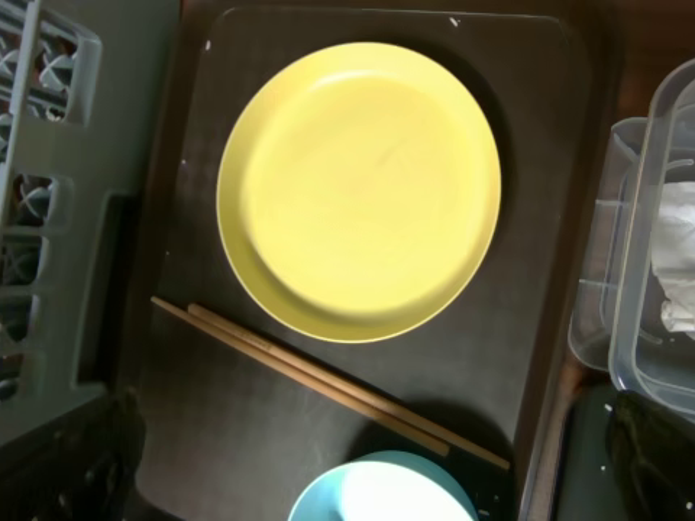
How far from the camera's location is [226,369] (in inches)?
13.51

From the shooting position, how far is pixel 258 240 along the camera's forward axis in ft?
1.090

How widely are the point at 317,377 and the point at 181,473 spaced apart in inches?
5.48

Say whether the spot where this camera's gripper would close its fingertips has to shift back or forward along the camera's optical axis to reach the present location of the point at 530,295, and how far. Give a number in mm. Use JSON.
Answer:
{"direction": "forward", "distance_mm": 176}

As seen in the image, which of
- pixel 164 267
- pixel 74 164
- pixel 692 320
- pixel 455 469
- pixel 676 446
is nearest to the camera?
pixel 676 446

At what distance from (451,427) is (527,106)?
0.655 ft

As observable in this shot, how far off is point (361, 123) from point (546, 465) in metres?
0.237

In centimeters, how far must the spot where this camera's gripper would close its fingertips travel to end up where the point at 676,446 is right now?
5.4

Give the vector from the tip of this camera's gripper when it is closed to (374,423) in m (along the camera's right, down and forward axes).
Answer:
(0.013, 0.071, 0.208)

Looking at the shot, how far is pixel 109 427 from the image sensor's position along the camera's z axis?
0.087 meters

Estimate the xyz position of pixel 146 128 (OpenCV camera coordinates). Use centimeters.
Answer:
(-15.2, -10.1, 36.4)

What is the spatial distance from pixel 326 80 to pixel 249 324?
176mm

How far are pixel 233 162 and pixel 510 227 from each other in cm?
18.9

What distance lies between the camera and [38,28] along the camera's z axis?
282 millimetres

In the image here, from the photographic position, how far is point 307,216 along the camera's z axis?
32.0 cm

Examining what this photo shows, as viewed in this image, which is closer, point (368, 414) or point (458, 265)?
point (458, 265)

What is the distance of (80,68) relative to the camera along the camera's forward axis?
0.314 m

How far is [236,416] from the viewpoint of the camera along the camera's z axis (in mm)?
340

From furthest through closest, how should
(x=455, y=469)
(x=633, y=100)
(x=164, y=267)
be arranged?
1. (x=164, y=267)
2. (x=455, y=469)
3. (x=633, y=100)

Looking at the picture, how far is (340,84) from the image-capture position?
31.1 cm

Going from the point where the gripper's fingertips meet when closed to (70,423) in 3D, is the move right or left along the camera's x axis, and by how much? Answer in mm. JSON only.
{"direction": "left", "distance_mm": 49}

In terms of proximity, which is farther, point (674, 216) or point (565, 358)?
point (565, 358)

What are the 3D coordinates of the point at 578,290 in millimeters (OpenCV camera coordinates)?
(132, 17, 262)

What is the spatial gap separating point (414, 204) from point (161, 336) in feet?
0.713

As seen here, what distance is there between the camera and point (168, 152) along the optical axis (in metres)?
0.364

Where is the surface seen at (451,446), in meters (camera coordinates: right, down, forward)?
(0.064, 0.114, 0.284)

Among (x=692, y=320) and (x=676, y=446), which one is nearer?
(x=676, y=446)
